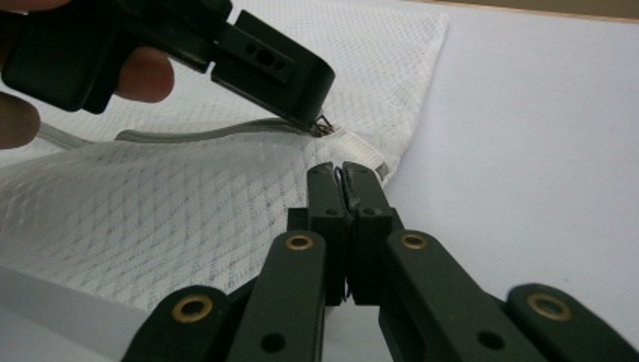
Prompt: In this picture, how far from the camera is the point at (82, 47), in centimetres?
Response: 9.4 cm

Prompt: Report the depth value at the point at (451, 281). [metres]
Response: 0.061 m

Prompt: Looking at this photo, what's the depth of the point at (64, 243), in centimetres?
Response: 14.9 cm

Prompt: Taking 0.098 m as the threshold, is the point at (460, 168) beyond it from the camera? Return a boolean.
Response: true

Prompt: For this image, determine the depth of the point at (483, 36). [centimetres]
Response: 31.0 cm

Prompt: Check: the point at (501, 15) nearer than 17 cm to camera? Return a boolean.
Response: false

